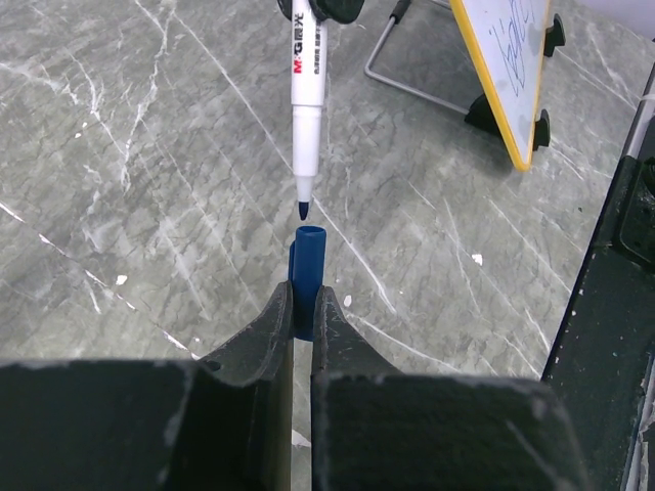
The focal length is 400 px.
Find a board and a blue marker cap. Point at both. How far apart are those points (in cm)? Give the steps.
Board: pixel (504, 31), depth: about 29.2 cm
Blue marker cap: pixel (308, 248), depth: about 13.8 cm
Difference across the image: about 21.0 cm
Depth difference = 29.2 - 13.8 = 15.4 cm
Distance = sqrt(difference across the image^2 + depth difference^2) = sqrt(21.0^2 + 15.4^2) = 26.0 cm
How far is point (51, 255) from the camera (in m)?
0.245
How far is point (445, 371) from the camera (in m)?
0.254
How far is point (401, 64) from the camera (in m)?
0.383
